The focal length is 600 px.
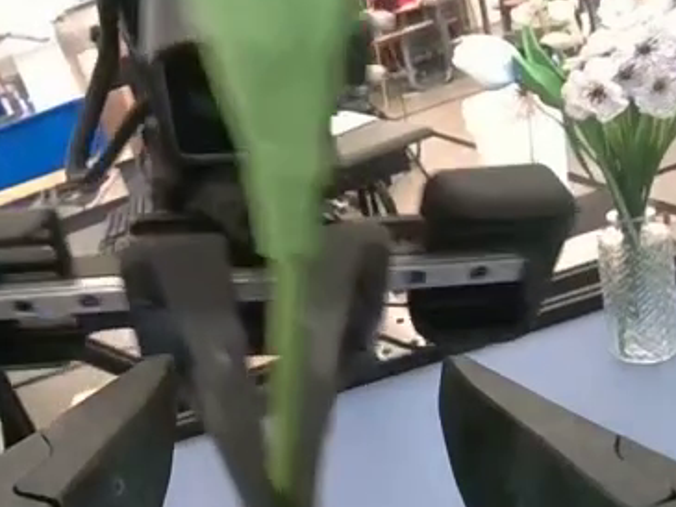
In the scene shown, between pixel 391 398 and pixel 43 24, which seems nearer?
pixel 391 398

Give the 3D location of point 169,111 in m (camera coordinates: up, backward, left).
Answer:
(0.043, -0.179, 0.052)

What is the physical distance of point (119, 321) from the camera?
7.77 inches

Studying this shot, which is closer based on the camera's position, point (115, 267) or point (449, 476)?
point (115, 267)

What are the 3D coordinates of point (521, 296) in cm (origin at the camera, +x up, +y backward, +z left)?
(-1.5, -21.0, -6.0)

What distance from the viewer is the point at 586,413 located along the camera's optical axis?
0.512 metres

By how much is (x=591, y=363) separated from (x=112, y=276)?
496mm

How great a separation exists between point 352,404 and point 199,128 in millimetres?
464

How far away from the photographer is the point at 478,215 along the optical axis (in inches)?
7.30

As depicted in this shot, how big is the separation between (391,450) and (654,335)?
0.246 metres

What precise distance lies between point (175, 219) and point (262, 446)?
79 mm

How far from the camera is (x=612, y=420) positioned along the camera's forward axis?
1.629 ft

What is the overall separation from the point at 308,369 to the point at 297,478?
2.6 centimetres

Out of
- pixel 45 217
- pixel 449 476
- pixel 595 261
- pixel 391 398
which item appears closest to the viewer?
pixel 45 217

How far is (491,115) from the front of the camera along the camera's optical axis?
301.5 cm

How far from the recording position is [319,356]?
153 millimetres

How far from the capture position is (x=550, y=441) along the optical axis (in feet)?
0.248

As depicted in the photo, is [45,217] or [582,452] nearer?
[582,452]

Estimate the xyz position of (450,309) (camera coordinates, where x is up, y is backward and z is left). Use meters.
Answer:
(-0.020, -0.220, -0.039)

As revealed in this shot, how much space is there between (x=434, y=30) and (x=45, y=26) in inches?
110.51

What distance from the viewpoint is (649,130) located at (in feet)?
1.511

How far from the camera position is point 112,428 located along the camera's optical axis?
0.229 feet

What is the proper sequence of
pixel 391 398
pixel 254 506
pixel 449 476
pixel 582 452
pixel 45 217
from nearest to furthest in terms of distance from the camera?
pixel 582 452
pixel 254 506
pixel 45 217
pixel 449 476
pixel 391 398
